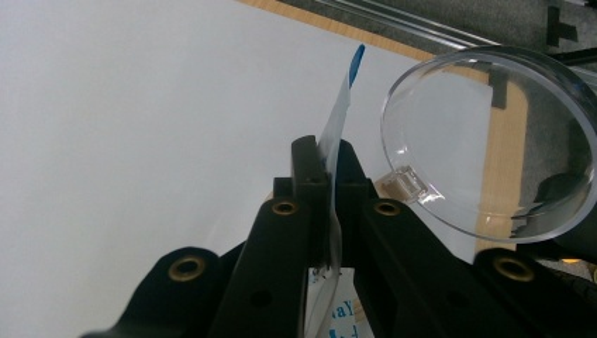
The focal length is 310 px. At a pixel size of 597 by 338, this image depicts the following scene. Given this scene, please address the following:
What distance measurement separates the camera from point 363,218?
0.251 ft

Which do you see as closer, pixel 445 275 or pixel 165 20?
pixel 445 275

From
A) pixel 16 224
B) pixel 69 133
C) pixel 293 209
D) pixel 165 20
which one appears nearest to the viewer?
pixel 293 209

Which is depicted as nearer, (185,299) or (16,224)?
(185,299)

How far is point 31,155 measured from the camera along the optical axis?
239mm

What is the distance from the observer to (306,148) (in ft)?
0.367

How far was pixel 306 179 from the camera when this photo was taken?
8.9 centimetres

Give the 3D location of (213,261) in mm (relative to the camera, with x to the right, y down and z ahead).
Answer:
(-18, 19, 63)

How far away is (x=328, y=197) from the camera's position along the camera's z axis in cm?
8.7

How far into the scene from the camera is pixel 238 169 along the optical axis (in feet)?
0.838

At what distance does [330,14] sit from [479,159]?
3.140 feet

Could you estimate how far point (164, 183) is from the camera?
24.5 centimetres

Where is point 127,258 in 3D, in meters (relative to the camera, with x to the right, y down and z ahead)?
(-0.128, 0.067, 0.228)

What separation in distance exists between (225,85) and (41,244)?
0.188 metres

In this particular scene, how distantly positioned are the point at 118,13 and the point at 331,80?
208 millimetres

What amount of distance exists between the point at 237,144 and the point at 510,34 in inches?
54.92

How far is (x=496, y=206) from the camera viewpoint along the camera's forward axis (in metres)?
0.281
